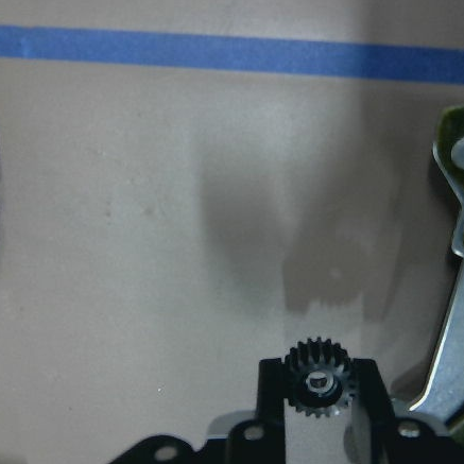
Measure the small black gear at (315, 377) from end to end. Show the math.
Real span ~ 1.9 cm
Edge pixels: (288, 380), (351, 374)
Span in pixels = sqrt((351 - 288)**2 + (380 - 374)**2) = 63 px
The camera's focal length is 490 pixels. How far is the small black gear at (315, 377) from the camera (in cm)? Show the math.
Depth = focal length * real span / span in pixels = 490 * 1.9 / 63 = 14.8 cm
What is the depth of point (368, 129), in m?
0.153
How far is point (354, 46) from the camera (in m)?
0.146
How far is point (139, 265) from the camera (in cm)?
17.9
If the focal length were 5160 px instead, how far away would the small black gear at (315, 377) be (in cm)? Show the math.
Depth = focal length * real span / span in pixels = 5160 * 1.9 / 63 = 155.6 cm
